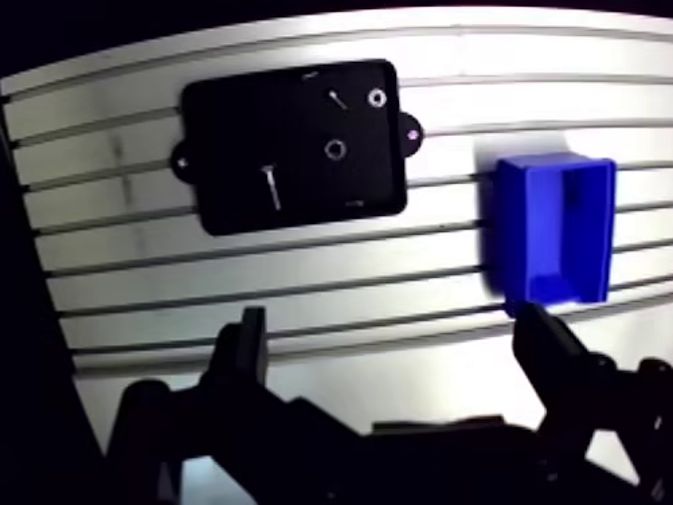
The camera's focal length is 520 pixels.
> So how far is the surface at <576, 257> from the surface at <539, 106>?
They're about 16.7 centimeters apart.
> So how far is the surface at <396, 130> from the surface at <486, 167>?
They're about 10.5 centimeters apart.
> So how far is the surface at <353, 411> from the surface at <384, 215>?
They're about 23.8 centimeters apart.
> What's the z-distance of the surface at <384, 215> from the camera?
Depth: 49.7 centimeters.
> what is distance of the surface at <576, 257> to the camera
It's about 52.2 centimeters away.
